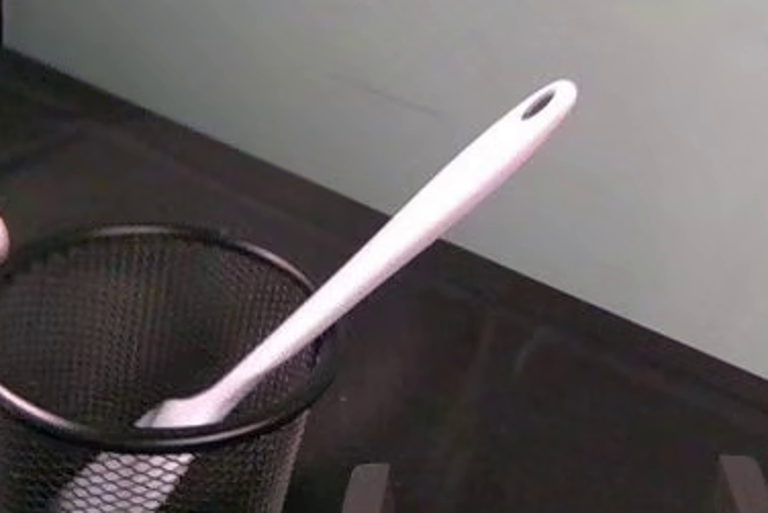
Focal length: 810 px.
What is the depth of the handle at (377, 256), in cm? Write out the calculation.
Real size ≈ 13.1 cm
Opposite edges: (200, 408), (574, 88)
Size in pixels = √((574 − 200)² + (408 − 88)²) = 492 px
Depth = focal length × real size ÷ size in pixels = 810 × 13.1 ÷ 492 = 21.6 cm
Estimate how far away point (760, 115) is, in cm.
69.6
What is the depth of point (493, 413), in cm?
36.2
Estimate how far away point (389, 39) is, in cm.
77.1
